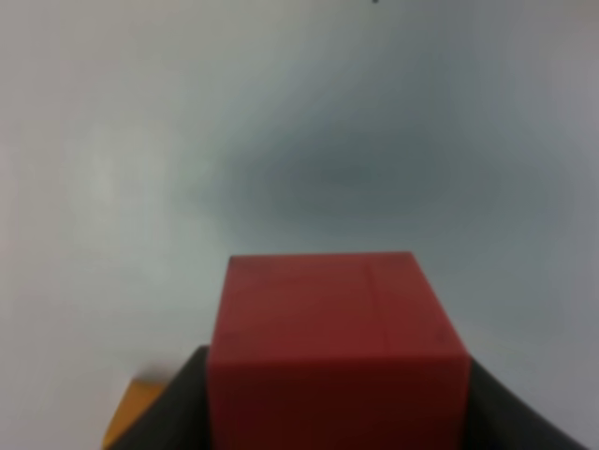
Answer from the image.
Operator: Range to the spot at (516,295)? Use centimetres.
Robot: 24.1 centimetres
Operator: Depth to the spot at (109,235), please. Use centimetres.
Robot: 22.5 centimetres
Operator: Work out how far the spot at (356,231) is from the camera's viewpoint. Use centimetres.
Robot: 23.1 centimetres
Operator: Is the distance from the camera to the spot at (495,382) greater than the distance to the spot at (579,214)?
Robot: no
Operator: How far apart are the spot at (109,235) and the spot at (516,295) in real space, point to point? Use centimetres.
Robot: 16.8 centimetres
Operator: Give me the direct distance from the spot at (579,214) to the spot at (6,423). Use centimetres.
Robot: 25.3 centimetres
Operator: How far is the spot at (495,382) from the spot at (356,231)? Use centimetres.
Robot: 12.1 centimetres
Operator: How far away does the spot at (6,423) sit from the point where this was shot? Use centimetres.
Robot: 24.2 centimetres
